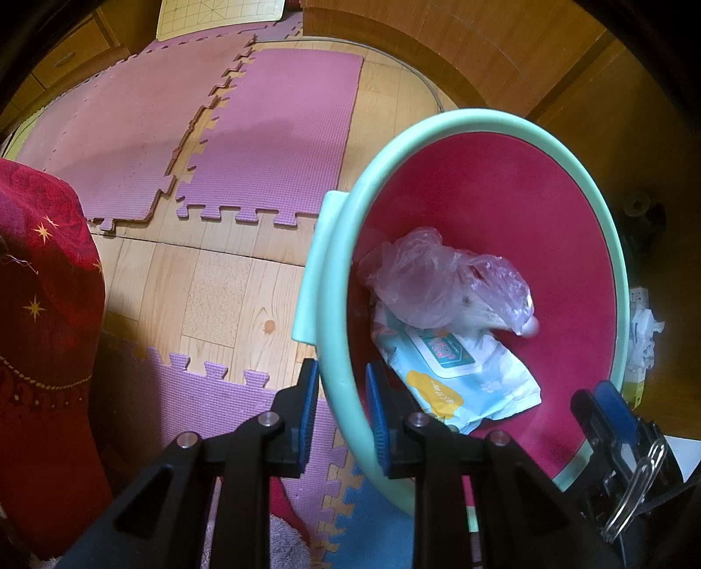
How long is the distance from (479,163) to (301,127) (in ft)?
1.104

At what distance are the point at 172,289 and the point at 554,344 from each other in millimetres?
481

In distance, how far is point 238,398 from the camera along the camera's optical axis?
0.330 meters

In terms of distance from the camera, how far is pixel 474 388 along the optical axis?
0.204 m

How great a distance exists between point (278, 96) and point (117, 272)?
0.424 m

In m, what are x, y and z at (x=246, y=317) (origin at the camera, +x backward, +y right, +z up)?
(-0.345, -0.126, -0.025)

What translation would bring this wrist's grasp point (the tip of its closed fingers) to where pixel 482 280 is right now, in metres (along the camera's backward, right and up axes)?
(-0.054, 0.107, 0.049)

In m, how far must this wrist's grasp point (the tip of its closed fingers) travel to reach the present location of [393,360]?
0.113

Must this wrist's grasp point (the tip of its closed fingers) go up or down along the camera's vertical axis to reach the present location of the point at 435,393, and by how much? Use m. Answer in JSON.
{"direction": "down", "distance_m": 0.043}

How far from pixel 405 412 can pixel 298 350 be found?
275 millimetres

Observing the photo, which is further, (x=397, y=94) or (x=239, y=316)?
(x=397, y=94)

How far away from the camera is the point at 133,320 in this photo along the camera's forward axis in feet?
1.078

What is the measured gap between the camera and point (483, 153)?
0.145m

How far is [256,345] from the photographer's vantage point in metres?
0.341

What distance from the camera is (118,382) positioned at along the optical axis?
31.3cm

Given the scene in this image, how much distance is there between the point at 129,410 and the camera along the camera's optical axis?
309 millimetres

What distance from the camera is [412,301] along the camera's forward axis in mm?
259

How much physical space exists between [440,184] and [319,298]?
13.9 centimetres

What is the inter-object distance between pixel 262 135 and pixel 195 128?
0.476 ft

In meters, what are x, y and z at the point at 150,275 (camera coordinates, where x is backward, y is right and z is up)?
(-0.339, -0.293, 0.035)

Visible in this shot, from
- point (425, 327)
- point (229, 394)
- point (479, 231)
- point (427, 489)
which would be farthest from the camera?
point (229, 394)

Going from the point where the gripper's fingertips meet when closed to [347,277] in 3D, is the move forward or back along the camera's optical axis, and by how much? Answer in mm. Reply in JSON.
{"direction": "back", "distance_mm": 21}

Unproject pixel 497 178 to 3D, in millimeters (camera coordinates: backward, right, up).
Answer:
(-165, 119, 92)

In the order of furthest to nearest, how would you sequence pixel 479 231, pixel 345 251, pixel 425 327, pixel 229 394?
1. pixel 229 394
2. pixel 425 327
3. pixel 479 231
4. pixel 345 251

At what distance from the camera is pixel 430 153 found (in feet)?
0.460

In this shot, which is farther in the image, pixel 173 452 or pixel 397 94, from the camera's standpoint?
pixel 397 94
